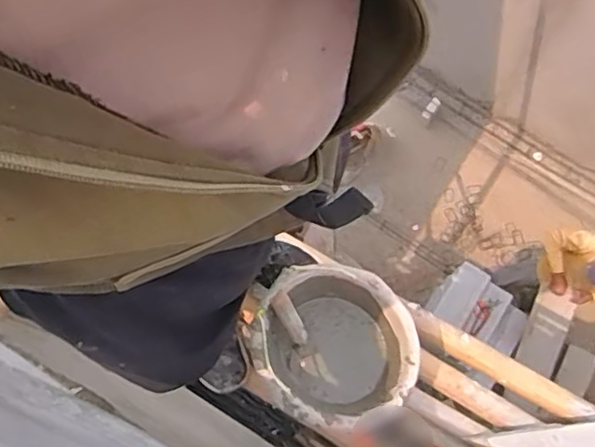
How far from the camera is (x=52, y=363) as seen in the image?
1.475m

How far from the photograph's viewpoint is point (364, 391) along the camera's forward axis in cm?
119.2

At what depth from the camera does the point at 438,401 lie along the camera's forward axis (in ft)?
4.120

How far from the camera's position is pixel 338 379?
120.1cm

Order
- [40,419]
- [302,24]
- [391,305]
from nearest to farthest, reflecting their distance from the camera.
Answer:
[302,24], [40,419], [391,305]

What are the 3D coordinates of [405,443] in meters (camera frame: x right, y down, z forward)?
(0.213, 0.433, 1.223)

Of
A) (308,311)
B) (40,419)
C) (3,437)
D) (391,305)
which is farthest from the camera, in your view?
(308,311)

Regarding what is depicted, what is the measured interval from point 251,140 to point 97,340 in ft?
1.241

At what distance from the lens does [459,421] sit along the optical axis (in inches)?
48.64

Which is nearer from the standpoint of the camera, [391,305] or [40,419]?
[40,419]

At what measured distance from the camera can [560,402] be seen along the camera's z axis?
1.251m

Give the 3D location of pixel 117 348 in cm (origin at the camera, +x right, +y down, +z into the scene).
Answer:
(-17.4, 12.1, 60.0)

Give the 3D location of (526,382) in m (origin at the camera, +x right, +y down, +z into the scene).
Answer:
(0.474, 0.329, 1.293)

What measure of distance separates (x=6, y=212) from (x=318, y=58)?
0.162m

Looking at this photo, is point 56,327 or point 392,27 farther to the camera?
point 56,327

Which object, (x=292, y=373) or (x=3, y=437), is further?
(x=292, y=373)

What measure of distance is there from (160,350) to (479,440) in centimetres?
81.8

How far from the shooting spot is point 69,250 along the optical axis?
23.9 cm

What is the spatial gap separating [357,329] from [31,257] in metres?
1.040

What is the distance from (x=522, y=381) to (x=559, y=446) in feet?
0.499

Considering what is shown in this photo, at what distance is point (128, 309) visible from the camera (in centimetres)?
55.4

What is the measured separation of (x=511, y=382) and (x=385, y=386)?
33.4 cm

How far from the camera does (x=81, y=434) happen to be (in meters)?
0.918
